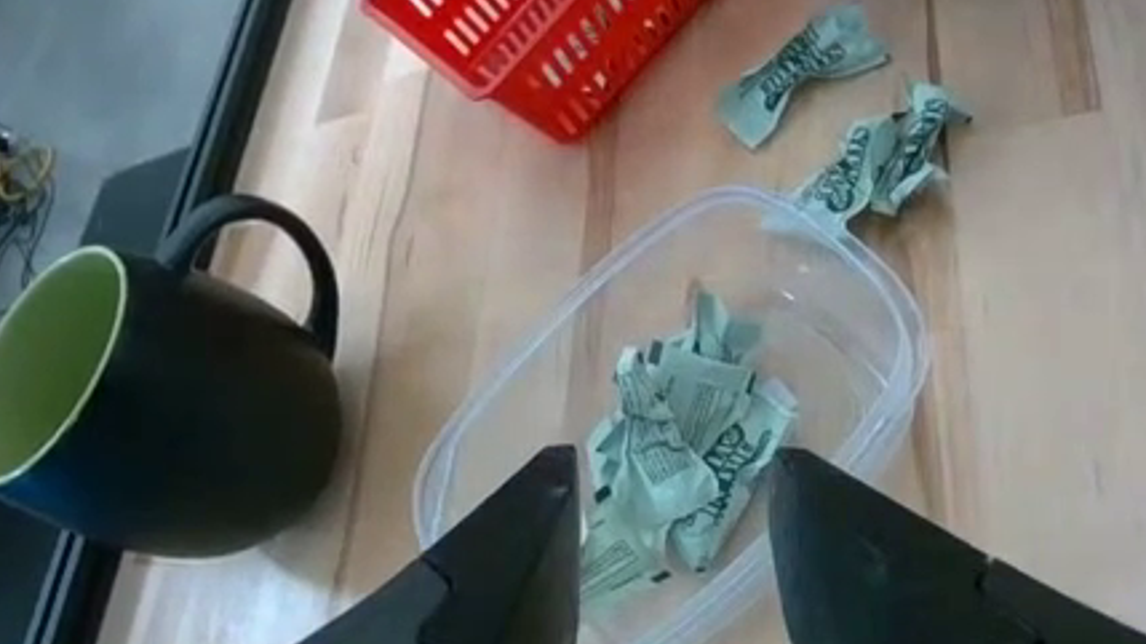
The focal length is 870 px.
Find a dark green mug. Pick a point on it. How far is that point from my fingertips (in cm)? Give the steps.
Where the fingertips would meet: pixel (678, 485), depth ≈ 11.0 cm
Dark green mug: pixel (153, 404), depth ≈ 27.0 cm
Ahead = object depth - fingertip depth = 27.0 - 11.0 = 16.0 cm
Right of the fingertips ≈ -15.0 cm
Down from the fingertips ≈ 0.3 cm
Distance = sqrt(ahead^2 + right^2 + down^2) = sqrt(16.0^2 + (-15.0)^2 + 0.3^2) = 21.9 cm
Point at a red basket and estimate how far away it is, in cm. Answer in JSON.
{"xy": [540, 44], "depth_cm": 30.3}
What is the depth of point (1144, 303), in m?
0.225
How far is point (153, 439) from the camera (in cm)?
27.1
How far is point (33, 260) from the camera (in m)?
2.383
